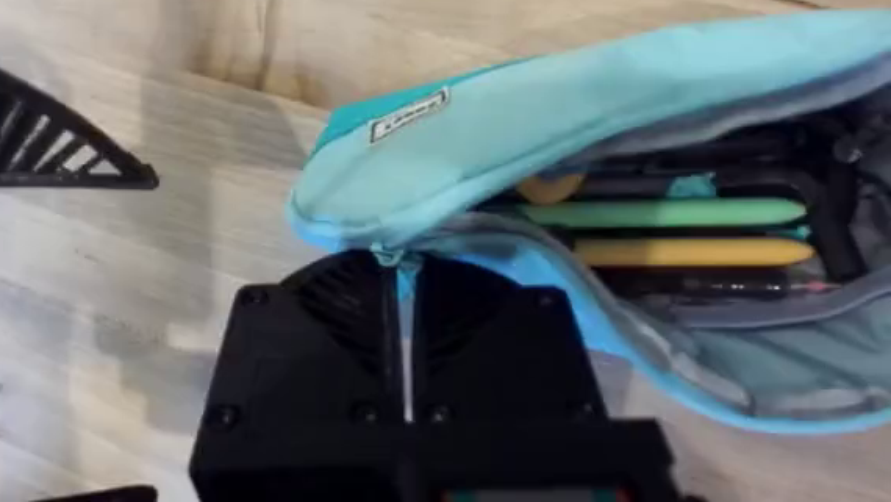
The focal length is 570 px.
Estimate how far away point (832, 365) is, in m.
0.185
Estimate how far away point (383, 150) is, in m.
0.214
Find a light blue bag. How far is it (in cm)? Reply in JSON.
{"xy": [626, 88], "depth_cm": 18.9}
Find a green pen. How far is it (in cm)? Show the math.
Position in the image: (655, 213)
Edges: (527, 216), (805, 210)
Apparent size = sqrt((805 - 527)**2 + (216 - 210)**2) = 278 px
True size ~ 9.9 cm
Distance from the camera = focal length * true size / apparent size = 570 * 9.9 / 278 = 20.3 cm
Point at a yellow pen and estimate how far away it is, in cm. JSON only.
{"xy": [688, 252], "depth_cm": 21.2}
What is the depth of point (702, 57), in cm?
18.8
